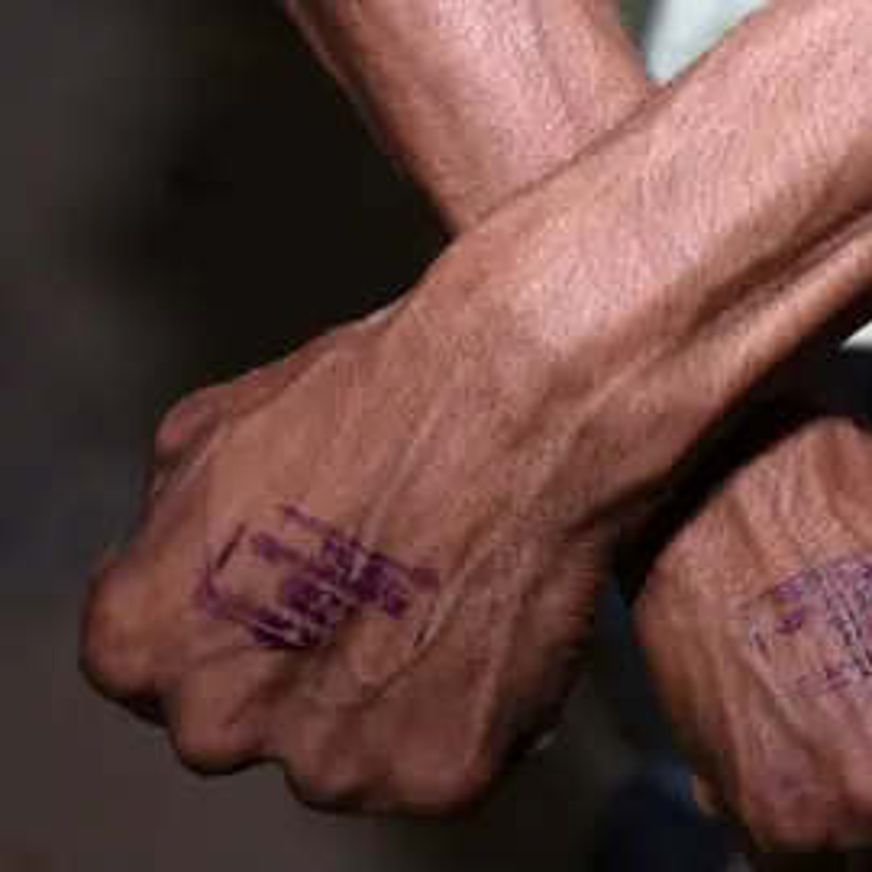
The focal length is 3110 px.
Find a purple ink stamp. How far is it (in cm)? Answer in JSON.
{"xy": [308, 582], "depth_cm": 56.2}
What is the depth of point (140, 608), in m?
0.567
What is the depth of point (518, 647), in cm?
56.7
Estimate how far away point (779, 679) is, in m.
0.566
